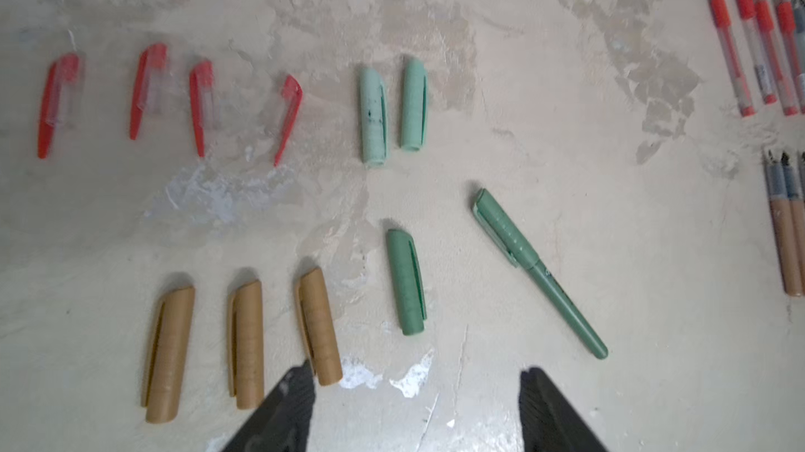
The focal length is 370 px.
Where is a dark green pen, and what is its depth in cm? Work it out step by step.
Location: (538, 270)
Edges: (474, 195), (599, 358)
Span in the image = sqrt((599 - 474)^2 + (358 - 195)^2) = 205 px
Real span: about 13.8 cm
Distance = focal length * real span / span in the image = 370 * 13.8 / 205 = 24.9 cm
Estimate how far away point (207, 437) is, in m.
0.189
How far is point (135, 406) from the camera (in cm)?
18.3
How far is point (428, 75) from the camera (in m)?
0.262
